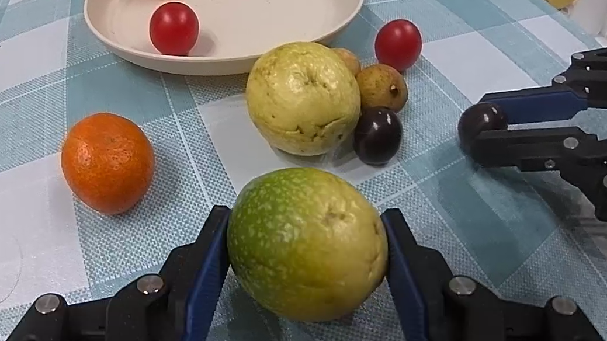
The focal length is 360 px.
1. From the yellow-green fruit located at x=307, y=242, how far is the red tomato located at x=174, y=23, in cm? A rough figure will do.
15 cm
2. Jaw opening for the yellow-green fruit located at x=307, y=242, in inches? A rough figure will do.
2 in
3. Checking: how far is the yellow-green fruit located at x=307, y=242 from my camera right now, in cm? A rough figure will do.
9 cm
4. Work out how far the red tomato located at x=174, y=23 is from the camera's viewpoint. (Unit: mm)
186 mm
